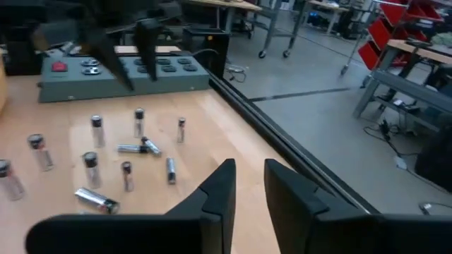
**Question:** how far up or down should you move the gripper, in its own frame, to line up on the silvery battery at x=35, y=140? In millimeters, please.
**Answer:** Down: 49 millimetres

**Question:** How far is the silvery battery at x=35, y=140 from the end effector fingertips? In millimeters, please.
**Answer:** ~277 millimetres

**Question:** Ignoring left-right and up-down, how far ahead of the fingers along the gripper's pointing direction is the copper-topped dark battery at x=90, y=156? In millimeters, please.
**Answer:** ~133 millimetres

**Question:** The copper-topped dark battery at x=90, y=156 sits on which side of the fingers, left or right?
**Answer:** Left

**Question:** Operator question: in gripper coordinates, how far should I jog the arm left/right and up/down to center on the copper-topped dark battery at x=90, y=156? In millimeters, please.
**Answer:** Left: 164 millimetres, down: 64 millimetres

